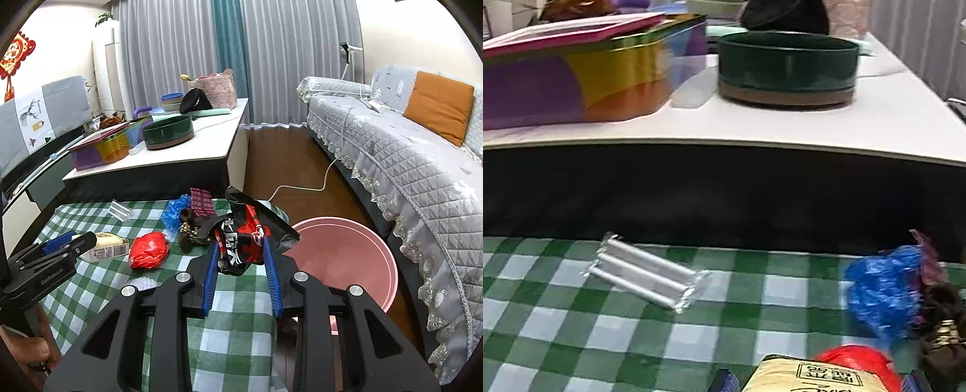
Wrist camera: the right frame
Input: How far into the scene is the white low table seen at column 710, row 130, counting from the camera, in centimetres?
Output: about 34.6 cm
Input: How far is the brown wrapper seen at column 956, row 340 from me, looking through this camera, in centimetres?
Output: about 22.6 cm
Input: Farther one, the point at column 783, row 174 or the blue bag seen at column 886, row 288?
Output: the point at column 783, row 174
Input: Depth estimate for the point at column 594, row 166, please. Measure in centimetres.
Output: about 35.6 cm
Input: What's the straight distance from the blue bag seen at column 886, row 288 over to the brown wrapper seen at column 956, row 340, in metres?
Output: about 0.060 m
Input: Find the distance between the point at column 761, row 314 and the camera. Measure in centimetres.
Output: about 30.0 cm
